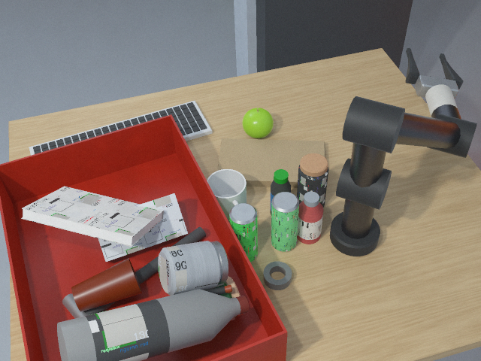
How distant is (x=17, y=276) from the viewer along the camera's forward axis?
3.457ft

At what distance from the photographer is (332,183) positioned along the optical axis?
1.32 m

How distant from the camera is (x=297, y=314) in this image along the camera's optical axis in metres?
1.09

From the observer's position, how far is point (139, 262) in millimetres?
1178

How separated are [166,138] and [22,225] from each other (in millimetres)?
373

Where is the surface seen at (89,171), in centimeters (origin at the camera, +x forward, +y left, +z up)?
(132.6, 35.0, 2.2)

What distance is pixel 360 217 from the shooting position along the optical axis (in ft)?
3.65

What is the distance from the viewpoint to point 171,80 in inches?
123.90

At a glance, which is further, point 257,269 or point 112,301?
point 257,269

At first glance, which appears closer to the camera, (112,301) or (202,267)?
(202,267)

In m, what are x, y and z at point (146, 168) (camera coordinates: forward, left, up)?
(1.363, 0.224, 0.028)

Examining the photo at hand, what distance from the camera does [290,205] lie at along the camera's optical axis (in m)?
1.10

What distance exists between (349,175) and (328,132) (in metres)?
0.39

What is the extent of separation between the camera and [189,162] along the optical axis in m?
1.27

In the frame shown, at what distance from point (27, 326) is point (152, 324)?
0.826 ft

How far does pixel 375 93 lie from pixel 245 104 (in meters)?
0.35

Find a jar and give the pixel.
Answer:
[192,267]

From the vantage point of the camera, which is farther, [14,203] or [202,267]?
[14,203]
